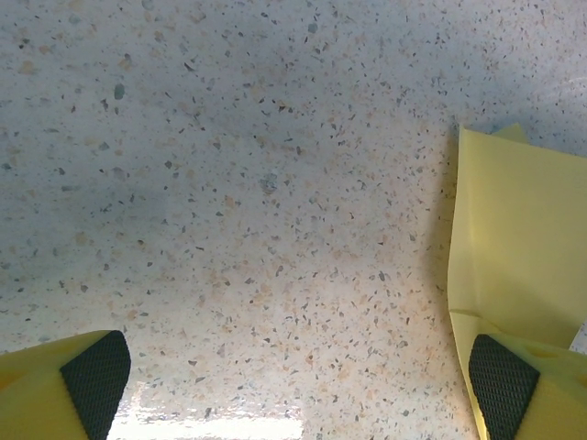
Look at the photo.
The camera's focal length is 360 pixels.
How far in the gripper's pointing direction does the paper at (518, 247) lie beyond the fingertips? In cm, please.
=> 9.6 centimeters
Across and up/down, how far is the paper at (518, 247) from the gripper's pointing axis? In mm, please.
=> 117 millimeters to the right; 26 millimeters down
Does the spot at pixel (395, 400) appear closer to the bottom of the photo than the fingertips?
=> yes
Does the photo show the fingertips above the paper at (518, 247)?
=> no
